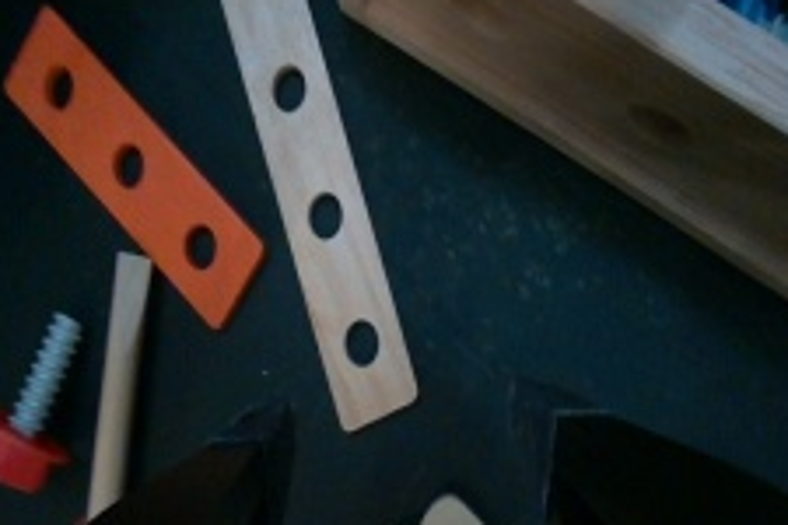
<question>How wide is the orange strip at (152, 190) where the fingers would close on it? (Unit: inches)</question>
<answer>1.2 in</answer>
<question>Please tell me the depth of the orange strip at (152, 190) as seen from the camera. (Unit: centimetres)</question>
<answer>19.7 cm</answer>
